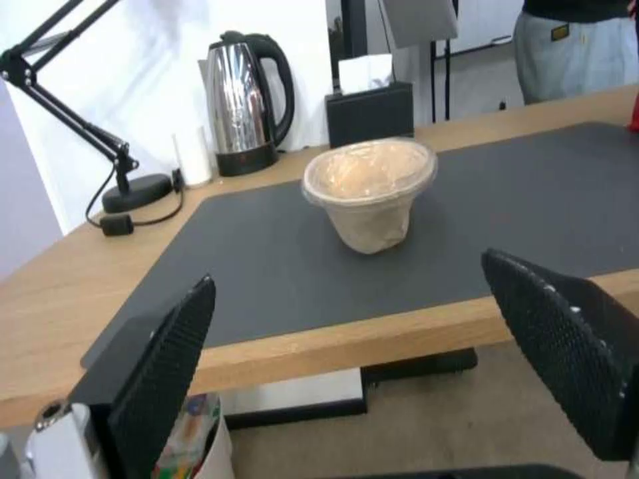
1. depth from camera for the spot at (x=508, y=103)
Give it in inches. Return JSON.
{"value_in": 112.6}
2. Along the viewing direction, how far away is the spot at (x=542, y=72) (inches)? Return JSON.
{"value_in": 46.4}
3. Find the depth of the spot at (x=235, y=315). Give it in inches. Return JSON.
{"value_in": 12.7}
